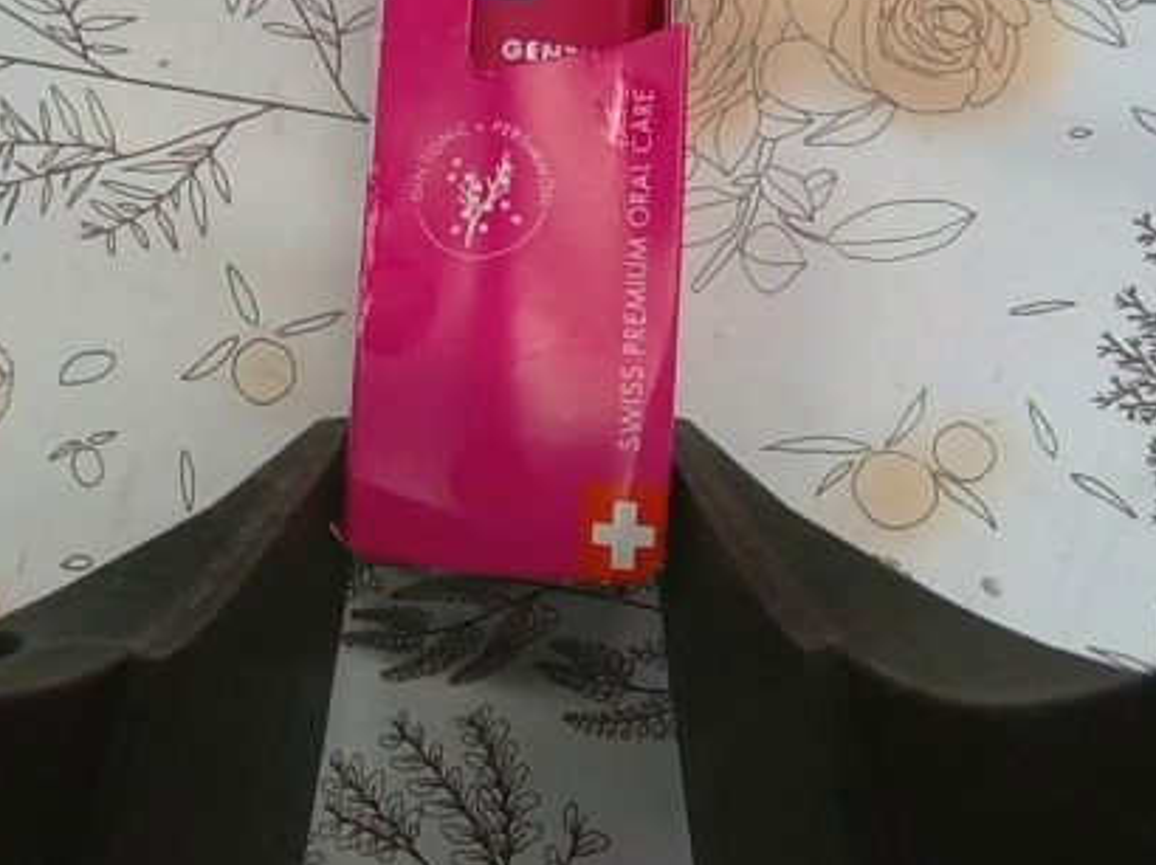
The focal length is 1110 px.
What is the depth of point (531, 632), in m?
0.151
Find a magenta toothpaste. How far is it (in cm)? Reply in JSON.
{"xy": [539, 128], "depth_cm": 12.1}
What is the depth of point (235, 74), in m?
0.162
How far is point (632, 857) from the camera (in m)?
0.147
